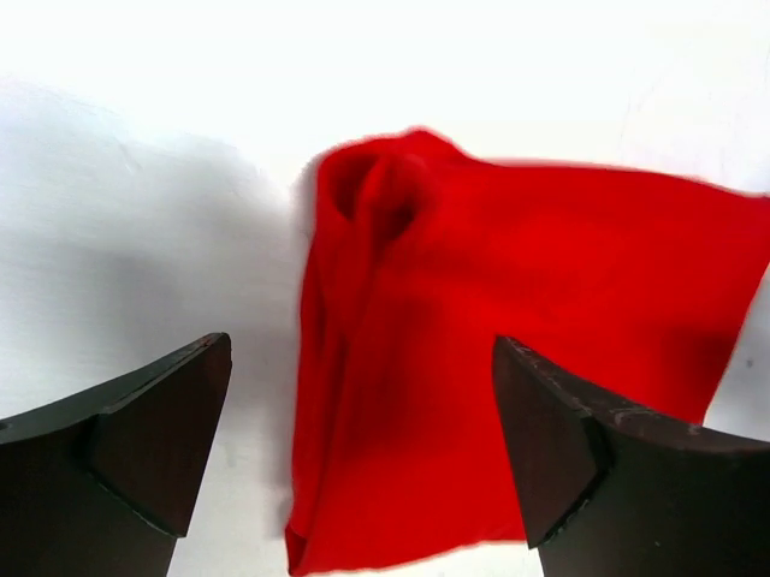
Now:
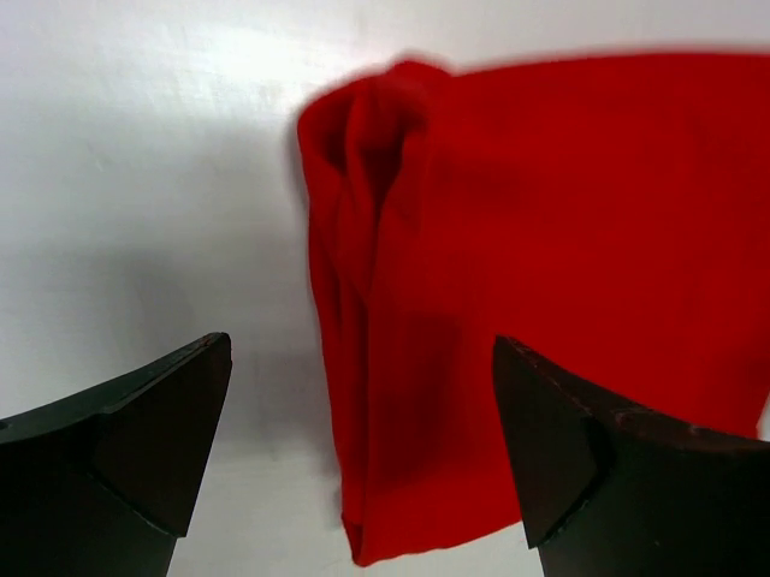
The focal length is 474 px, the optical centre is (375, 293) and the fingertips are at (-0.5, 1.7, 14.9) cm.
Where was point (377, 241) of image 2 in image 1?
[370, 282]
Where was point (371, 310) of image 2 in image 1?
[353, 342]
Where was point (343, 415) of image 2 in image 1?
[307, 430]
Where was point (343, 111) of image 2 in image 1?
[360, 167]
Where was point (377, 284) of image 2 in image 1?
[363, 320]
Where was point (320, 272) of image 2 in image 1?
[310, 302]
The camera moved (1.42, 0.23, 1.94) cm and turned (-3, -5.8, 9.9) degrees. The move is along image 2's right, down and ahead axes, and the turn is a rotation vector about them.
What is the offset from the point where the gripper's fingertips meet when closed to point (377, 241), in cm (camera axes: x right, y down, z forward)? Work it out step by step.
In image 1: (370, 282)
Lens distortion: small
Without the rotation = (370, 282) rotated by (3, 5.8, -9.9) degrees = (414, 254)
Shift in x = 414 - 377 = 37 px
Pixels from centre = 414 - 375 = 39 px
Depth = (focal length * move right - pixels from centre * move ahead) / shift = (474 * 1.42 - 39 * 1.94) / 37 = (673.08 - 75.66) / 37 = 597.42 / 37 = 16.1 cm
Right of the camera = (x - centre x) * depth / focal length = (377 - 375) * 16.1 / 474 = 0.1 cm
Down from the camera = (y - centre y) * depth / focal length = (241 - 293) * 16.1 / 474 = -1.8 cm
From the fingertips = (right, down, depth) - fingertips = (0.1, -1.8, 16.1) - (-0.5, 1.7, 14.9) = (0.6, -3.5, 1.2) cm
Between the fingers? no
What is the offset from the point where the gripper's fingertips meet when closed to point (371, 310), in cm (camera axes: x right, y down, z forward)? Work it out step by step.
In image 1: (353, 342)
Lens distortion: small
Without the rotation = (353, 342) rotated by (3, 5.8, -9.9) degrees = (407, 316)
Shift in x = 407 - 371 = 36 px
Pixels from centre = 407 - 375 = 32 px
Depth = (focal length * move right - pixels from centre * move ahead) / shift = (474 * 1.42 - 32 * 1.94) / 36 = (673.08 - 62.08) / 36 = 611 / 36 = 17.0 cm
Right of the camera = (x - centre x) * depth / focal length = (371 - 375) * 17.0 / 474 = -0.1 cm
Down from the camera = (y - centre y) * depth / focal length = (310 - 293) * 17.0 / 474 = 0.6 cm
From the fingertips = (right, down, depth) - fingertips = (-0.1, 0.6, 17.0) - (-0.5, 1.7, 14.9) = (0.4, -1.1, 2.1) cm
Between the fingers? no
